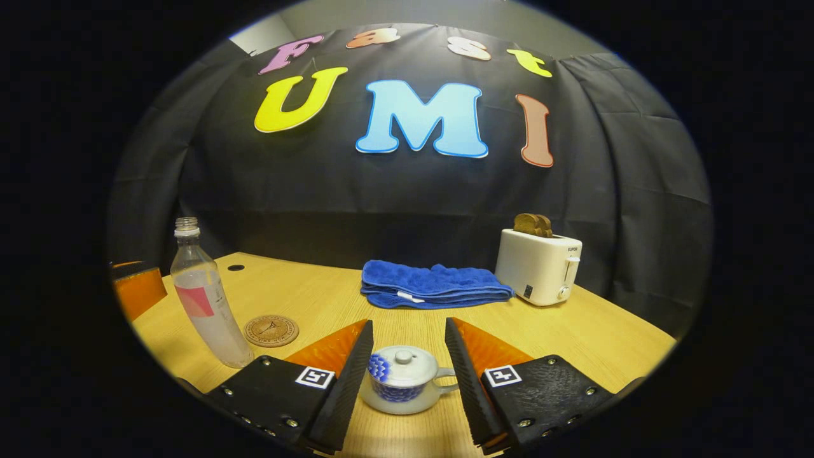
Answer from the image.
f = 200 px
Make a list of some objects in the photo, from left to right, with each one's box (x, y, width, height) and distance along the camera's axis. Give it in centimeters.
- round wooden coaster: [245, 315, 54, 32]; 21.2 cm
- blue letter M: [356, 80, 132, 78]; 49.8 cm
- blue towel: [361, 260, 153, 49]; 40.4 cm
- white toaster: [495, 229, 88, 77]; 34.4 cm

